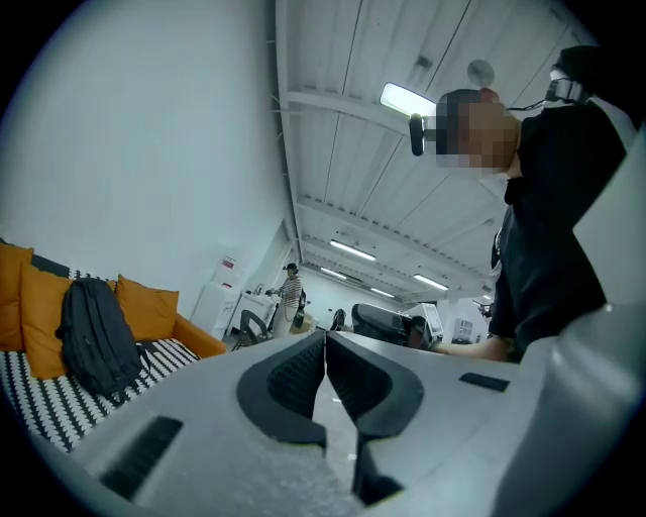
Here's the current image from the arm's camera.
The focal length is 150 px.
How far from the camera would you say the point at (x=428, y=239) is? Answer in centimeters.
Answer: 255.8 cm
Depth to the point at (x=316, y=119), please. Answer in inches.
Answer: 54.3 in
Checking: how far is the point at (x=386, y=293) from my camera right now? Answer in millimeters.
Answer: 4645 mm
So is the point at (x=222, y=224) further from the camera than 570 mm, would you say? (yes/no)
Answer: yes
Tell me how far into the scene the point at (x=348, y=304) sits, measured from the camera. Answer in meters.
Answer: 4.811 m
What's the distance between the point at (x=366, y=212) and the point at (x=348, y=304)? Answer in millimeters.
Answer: 3201 mm
